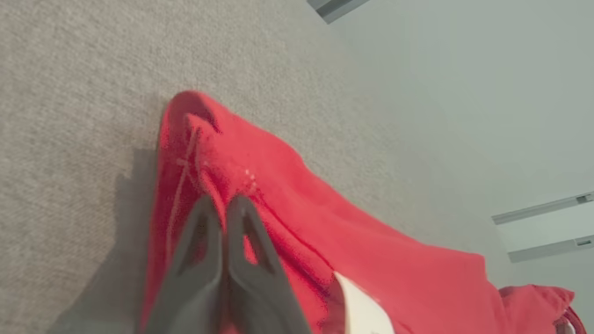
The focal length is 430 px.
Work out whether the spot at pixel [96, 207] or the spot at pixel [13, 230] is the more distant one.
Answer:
It would be the spot at pixel [96, 207].
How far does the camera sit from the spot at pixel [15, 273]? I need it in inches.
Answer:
3.5 inches, roughly.
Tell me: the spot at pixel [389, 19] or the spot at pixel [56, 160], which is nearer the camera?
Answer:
It looks like the spot at pixel [56, 160] is nearer.
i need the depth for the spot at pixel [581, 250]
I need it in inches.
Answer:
About 44.4 inches.
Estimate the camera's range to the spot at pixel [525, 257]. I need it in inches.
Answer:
Roughly 46.7 inches from the viewpoint.
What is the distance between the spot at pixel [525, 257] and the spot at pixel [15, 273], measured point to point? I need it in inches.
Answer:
It's about 50.8 inches.
